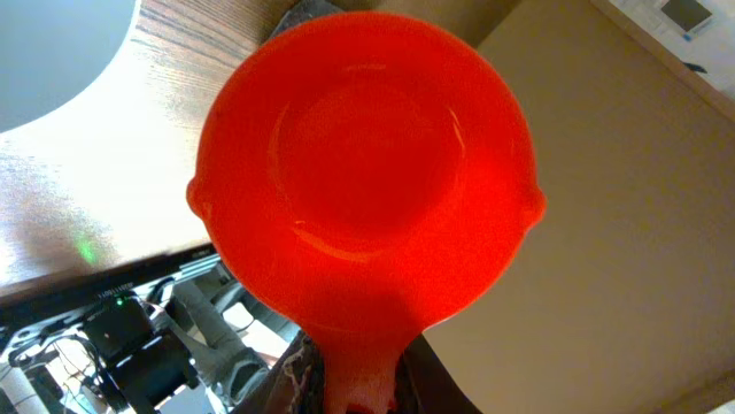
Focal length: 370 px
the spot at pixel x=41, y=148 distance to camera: 0.249m
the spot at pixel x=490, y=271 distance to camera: 0.084m
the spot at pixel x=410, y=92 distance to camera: 0.083m
